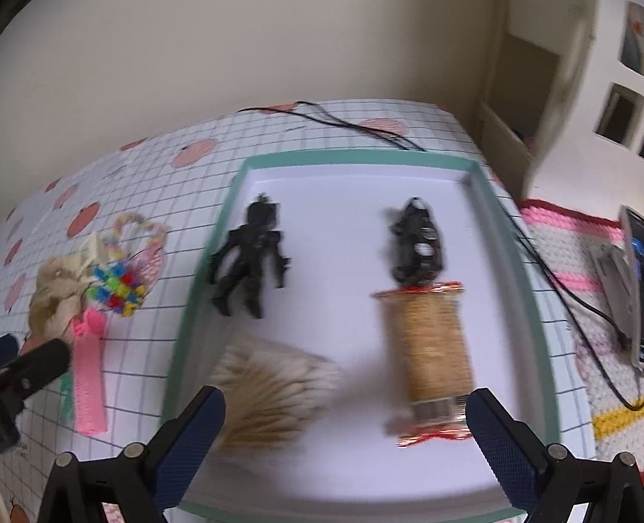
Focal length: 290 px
Input: The surface at (439, 128) and the surface at (269, 112): which of them is farther from the lens?
Output: The surface at (269, 112)
Input: Is the surface at (387, 60) farther from the camera than the surface at (170, 368), or is it the other way around?
Output: The surface at (387, 60)
Input: Checking: how far is the surface at (269, 112) from the surface at (170, 368) in m?
Output: 0.401 m
Input: What distance is the surface at (316, 406) from the camera at in m?
Output: 0.134 m
Input: Kindly provide the distance between the surface at (316, 406) and the surface at (202, 509). Give it in m.
Output: 0.090 m
Input: does the surface at (202, 509) sit closer to the lens than the surface at (313, 91) does
Output: Yes
